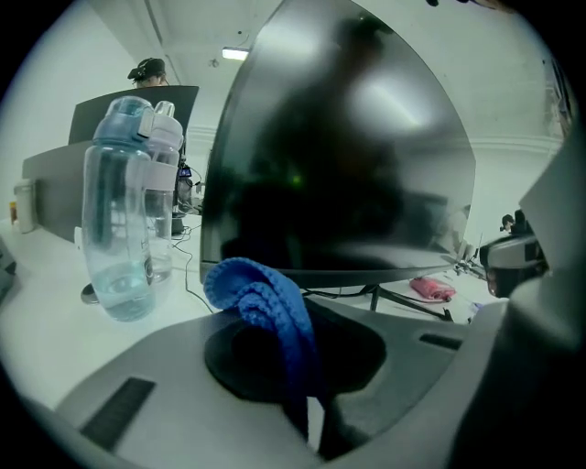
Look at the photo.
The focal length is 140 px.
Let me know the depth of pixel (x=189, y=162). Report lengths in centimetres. I'd estimate 246.7 cm.
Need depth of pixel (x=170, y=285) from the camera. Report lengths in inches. The depth is 7.5 in.
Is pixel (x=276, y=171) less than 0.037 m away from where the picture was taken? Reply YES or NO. NO
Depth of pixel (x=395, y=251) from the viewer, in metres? Approximately 0.150 m.
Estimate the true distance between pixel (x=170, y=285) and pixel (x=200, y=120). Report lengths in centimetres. Best guess: 362.8 cm.
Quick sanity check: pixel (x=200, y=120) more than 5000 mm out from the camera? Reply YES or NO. NO
